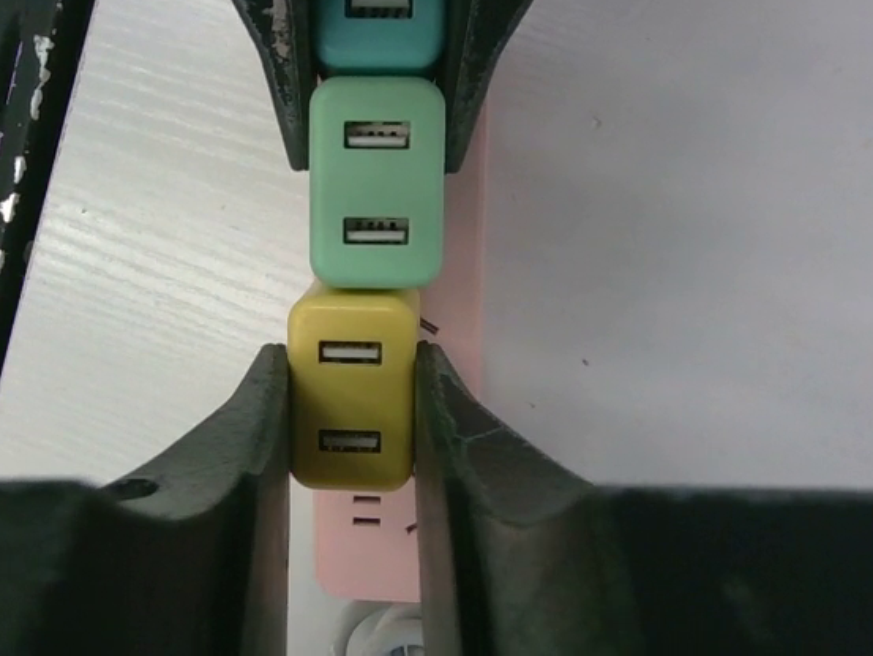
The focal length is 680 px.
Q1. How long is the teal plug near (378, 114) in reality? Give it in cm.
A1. 4 cm.

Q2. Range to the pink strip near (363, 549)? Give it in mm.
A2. 184 mm.

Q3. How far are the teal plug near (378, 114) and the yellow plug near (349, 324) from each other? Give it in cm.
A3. 4 cm.

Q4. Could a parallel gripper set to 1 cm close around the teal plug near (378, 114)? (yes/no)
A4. No.

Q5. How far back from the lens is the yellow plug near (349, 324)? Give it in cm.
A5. 13 cm.

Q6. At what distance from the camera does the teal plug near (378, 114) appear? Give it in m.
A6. 0.13 m.

